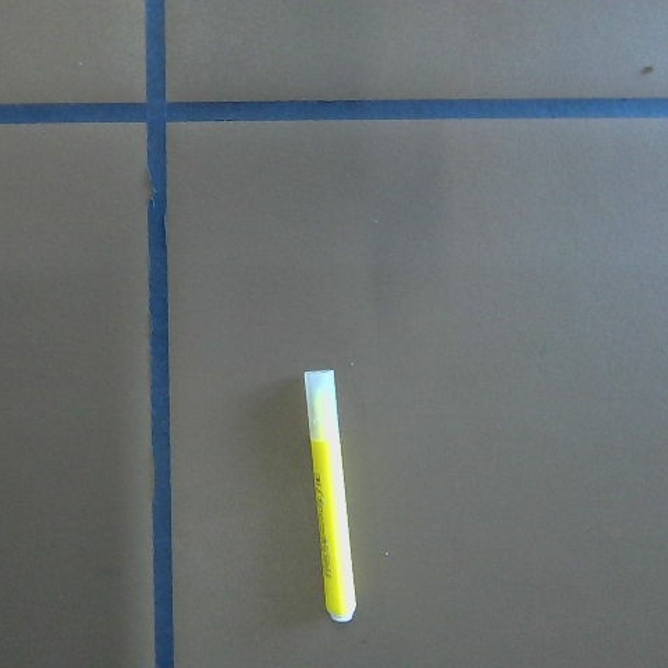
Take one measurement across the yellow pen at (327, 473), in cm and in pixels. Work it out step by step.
Real size ~ 13.6 cm
Edge pixels: (318, 370), (342, 621)
Size in the image = sqrt((342 - 318)**2 + (621 - 370)**2) = 252 px
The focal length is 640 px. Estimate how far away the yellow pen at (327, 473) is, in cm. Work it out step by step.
Depth = focal length * real size / size in the image = 640 * 13.6 / 252 = 34.5 cm
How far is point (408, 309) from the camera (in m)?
0.345
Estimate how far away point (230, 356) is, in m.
0.346
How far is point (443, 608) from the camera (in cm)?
35.3
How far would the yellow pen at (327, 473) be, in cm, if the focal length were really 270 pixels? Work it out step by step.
Depth = focal length * real size / size in the image = 270 * 13.6 / 252 = 14.6 cm
